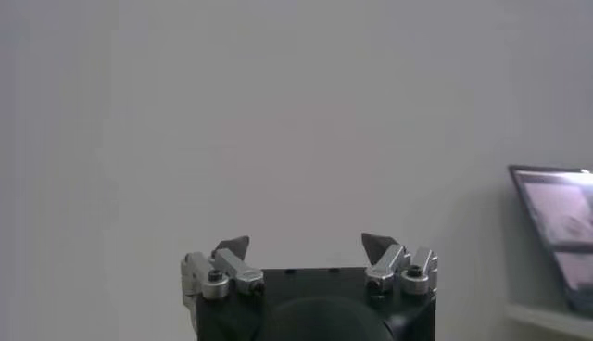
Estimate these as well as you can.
Q: What is the true 3D distance from pixel x=306, y=22 to pixel x=193, y=41? Answer in a sentence.
A: The estimated distance from pixel x=193, y=41 to pixel x=306, y=22 is 25.1 centimeters.
Q: Can you tell how far pixel x=194, y=188 is from the camera? Answer in a sentence.
A: The estimated depth of pixel x=194, y=188 from the camera is 56.8 centimeters.
Q: Guess how far pixel x=306, y=22 is from the lens. Answer in a sentence.
A: From the look of it, pixel x=306, y=22 is 68.5 centimeters from the camera.
